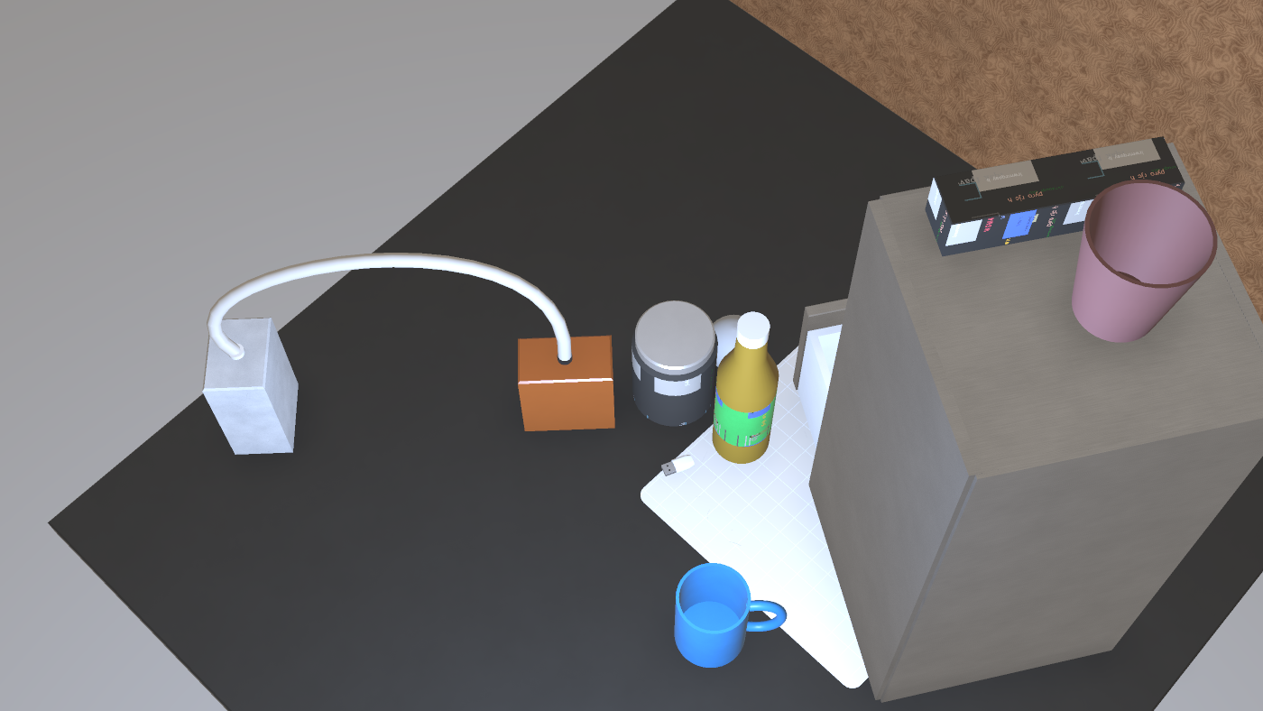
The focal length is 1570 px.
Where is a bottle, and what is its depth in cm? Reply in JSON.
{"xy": [745, 393], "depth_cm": 150.7}
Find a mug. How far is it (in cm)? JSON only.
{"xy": [717, 609], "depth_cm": 155.1}
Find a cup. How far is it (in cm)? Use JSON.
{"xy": [1142, 250], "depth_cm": 112.2}
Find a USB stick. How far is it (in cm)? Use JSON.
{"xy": [677, 465], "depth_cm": 162.3}
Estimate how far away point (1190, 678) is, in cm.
239.5
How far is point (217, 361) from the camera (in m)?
1.536
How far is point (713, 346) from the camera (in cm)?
156.3
